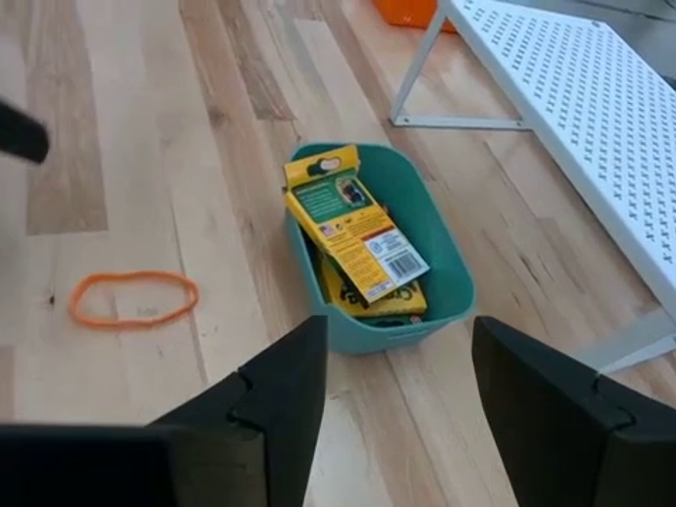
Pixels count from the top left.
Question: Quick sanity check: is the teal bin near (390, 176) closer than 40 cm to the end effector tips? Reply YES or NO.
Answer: YES.

